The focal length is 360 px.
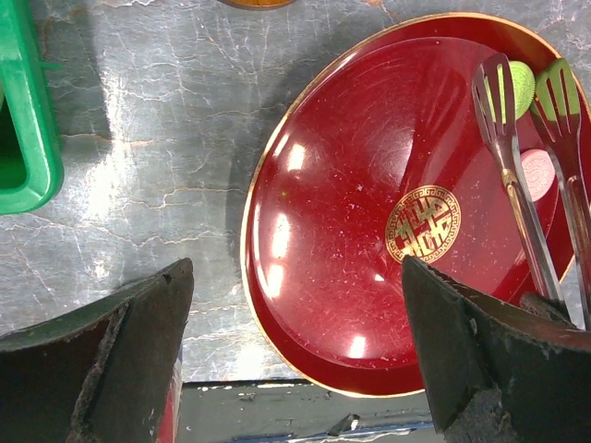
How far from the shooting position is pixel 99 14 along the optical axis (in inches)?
7.62

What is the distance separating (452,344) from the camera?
0.328 ft

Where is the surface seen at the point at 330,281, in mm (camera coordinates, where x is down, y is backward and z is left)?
(46, -286, -23)

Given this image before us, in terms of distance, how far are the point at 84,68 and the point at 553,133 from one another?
31.2 centimetres

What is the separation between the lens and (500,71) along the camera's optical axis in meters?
0.24

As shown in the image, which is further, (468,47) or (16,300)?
(468,47)

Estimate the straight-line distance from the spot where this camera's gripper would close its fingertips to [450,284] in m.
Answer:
0.06

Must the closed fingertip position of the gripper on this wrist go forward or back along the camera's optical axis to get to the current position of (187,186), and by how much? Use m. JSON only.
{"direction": "forward", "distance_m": 0.087}

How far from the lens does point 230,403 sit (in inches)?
11.92

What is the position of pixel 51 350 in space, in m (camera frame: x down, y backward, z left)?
(0.024, -0.067, 0.047)

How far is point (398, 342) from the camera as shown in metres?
0.33

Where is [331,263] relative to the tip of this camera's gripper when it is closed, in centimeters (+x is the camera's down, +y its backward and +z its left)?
(1.2, -13.2, -2.6)

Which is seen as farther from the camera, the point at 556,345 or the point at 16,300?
the point at 16,300

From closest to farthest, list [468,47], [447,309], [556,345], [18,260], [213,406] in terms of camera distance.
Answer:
[556,345]
[447,309]
[18,260]
[468,47]
[213,406]

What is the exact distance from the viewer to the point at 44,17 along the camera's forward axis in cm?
18.8

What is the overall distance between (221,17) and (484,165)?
224mm

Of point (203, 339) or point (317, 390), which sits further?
point (317, 390)

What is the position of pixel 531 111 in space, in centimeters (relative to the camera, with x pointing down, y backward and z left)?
(-8.7, -28.0, -18.0)

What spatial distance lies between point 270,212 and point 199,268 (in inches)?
2.53

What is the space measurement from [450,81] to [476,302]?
0.21 meters

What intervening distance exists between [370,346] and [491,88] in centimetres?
22.7

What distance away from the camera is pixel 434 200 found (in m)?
0.29

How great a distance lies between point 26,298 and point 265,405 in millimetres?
201

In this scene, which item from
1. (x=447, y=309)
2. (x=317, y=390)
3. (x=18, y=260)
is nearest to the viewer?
(x=447, y=309)

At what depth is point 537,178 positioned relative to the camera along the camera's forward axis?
304 mm

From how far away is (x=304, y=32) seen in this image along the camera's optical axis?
22.5 cm

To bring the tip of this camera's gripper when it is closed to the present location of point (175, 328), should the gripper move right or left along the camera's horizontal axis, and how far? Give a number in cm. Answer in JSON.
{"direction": "left", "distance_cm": 4.3}
